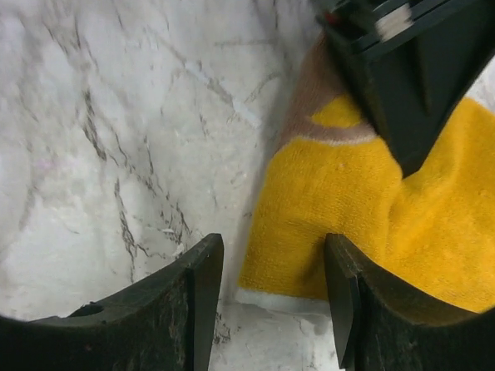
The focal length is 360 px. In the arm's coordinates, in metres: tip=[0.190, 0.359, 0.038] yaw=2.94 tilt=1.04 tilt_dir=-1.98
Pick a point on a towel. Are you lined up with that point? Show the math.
Towel: pixel (458, 225)
Where the gripper would land if lowered vertically: (274, 240)
Error right in the picture ≈ 0.102 m
Error up in the picture ≈ 0.007 m
Picture right, in the arm's axes = (cos(yaw), sin(yaw)) = (cos(2.94), sin(2.94)) = (-0.980, 0.200)
Picture up, in the arm's axes = (-sin(yaw), cos(yaw)) = (-0.200, -0.980)
Move = error right · picture right + error up · picture up = 0.102 · (-0.980, 0.200) + 0.007 · (-0.200, -0.980) = (-0.101, 0.014) m
New position = tip + move = (0.190, 0.359) + (-0.101, 0.014) = (0.089, 0.373) m
Distance to move = √((-0.101)² + 0.014²) = 0.102 m
Lined up (within 0.02 m)? 0.102 ≥ 0.02, so no
